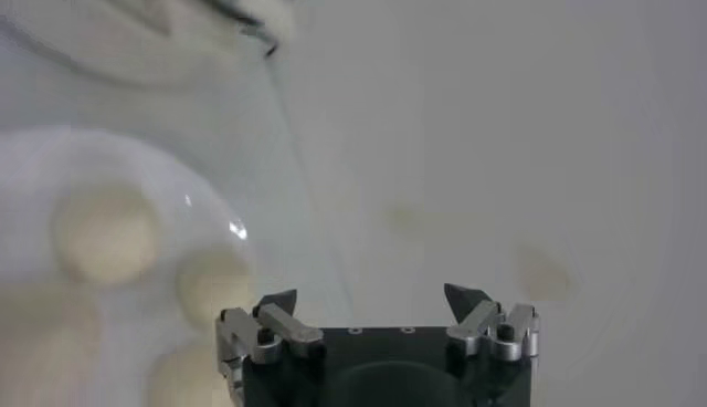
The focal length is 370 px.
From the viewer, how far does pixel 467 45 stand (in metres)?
0.57

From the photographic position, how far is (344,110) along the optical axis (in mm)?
635

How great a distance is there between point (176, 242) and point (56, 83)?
0.582 feet

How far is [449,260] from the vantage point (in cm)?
58.2

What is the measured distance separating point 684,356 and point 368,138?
542mm

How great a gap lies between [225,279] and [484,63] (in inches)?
19.21

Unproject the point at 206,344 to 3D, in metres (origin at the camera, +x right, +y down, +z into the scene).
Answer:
(-0.148, 0.132, 0.357)

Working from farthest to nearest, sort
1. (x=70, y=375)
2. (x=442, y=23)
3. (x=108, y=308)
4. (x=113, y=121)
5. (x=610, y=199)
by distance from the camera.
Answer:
1. (x=442, y=23)
2. (x=610, y=199)
3. (x=113, y=121)
4. (x=108, y=308)
5. (x=70, y=375)

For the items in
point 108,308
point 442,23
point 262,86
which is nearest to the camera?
point 108,308

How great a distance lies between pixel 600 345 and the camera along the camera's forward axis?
20.20 inches

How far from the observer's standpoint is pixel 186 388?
0.32 m

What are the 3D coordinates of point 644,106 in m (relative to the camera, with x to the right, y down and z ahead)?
(0.392, -0.140, 0.489)

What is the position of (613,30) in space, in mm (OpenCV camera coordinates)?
(358, -250, 501)

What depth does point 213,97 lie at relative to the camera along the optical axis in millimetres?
535

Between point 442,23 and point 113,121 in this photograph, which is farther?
point 442,23

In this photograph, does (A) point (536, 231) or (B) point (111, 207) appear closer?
(B) point (111, 207)

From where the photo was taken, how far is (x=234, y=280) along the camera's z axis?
0.42 m

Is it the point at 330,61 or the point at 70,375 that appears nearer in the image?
the point at 70,375

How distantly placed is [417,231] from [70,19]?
488 mm

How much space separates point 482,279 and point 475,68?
0.33 metres

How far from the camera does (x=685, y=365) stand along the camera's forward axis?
48.1 centimetres

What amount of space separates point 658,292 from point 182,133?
2.164ft

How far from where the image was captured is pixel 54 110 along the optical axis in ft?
1.04
